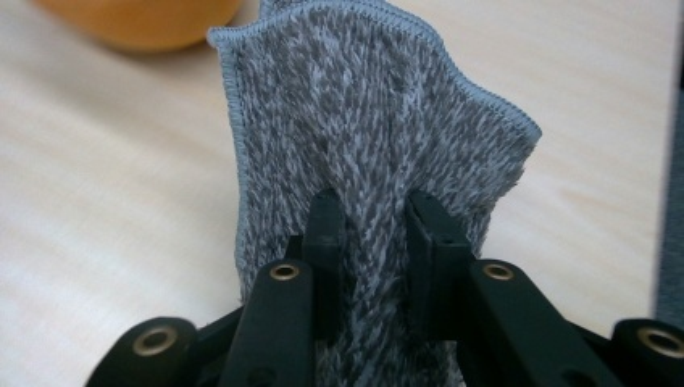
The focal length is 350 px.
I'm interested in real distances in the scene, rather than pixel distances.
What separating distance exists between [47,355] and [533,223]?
241 millimetres

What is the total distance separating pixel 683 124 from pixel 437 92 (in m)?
0.21

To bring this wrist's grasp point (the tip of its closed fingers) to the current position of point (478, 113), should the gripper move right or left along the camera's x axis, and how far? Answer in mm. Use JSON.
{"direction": "right", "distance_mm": 36}

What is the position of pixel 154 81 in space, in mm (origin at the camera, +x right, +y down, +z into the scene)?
(-111, -66, 206)

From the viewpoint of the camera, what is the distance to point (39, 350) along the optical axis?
0.501 feet

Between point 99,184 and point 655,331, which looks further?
point 99,184

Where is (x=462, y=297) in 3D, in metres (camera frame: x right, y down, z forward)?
(0.025, 0.022, 0.073)

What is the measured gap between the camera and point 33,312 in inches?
6.23

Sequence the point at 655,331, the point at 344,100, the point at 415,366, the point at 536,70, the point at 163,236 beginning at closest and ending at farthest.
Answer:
1. the point at 655,331
2. the point at 415,366
3. the point at 344,100
4. the point at 163,236
5. the point at 536,70

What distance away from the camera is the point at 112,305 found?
16.1cm

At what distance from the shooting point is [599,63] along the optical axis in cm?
23.2

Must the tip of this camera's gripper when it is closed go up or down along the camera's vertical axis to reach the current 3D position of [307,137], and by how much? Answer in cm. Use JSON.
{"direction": "up", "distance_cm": 2.4}

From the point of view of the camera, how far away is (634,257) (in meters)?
0.18

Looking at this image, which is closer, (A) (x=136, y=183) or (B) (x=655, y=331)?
(B) (x=655, y=331)

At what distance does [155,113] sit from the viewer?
0.20 metres

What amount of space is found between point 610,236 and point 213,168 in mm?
218

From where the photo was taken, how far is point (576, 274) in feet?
0.59

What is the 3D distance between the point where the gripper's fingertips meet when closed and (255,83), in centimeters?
5.8

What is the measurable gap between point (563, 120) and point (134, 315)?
25.8 cm

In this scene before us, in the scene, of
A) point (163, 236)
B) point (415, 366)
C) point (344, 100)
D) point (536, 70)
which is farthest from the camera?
point (536, 70)

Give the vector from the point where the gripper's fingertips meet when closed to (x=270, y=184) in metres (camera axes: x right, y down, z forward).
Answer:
(-0.032, -0.009, 0.002)

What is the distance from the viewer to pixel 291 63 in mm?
114

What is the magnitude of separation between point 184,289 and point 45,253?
7.0cm

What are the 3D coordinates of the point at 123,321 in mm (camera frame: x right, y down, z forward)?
(-100, 59, 159)

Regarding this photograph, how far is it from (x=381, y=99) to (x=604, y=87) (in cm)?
19.9

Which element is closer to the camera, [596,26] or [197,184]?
[197,184]

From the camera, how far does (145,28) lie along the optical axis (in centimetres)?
19.9
